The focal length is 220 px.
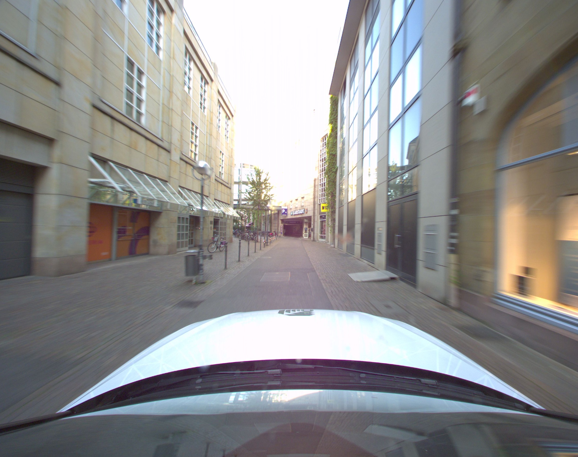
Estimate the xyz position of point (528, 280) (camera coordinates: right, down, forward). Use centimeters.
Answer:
(396, 89, 363)

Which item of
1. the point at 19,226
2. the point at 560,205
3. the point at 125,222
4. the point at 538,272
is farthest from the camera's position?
the point at 125,222

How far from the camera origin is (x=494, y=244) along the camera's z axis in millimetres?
3625

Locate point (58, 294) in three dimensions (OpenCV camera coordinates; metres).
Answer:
(-5.32, 1.50, 4.91)

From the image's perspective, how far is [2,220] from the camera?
5.56 meters

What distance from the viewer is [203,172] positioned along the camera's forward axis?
629 centimetres

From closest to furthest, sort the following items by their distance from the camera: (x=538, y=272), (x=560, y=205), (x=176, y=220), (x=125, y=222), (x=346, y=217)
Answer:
(x=560, y=205)
(x=538, y=272)
(x=125, y=222)
(x=176, y=220)
(x=346, y=217)

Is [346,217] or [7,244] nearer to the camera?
[7,244]

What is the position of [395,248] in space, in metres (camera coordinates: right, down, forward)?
(3.18, 0.66, 6.71)

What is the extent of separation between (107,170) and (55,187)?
1962 millimetres

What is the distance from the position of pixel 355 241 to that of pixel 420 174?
20.7 ft

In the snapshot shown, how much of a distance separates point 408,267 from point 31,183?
10776 mm

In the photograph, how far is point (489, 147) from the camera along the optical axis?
3.65 m

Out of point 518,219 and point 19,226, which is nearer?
point 518,219

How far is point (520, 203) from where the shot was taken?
3.96 m

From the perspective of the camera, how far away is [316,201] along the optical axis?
27.2 meters

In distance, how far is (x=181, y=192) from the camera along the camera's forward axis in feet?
40.4

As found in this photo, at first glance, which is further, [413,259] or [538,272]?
[413,259]

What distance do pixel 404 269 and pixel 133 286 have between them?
730 centimetres

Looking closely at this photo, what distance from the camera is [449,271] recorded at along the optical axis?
13.8ft

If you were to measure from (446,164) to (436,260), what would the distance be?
1.97 metres

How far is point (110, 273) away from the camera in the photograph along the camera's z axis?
703 cm

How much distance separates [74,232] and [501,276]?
10.7 m
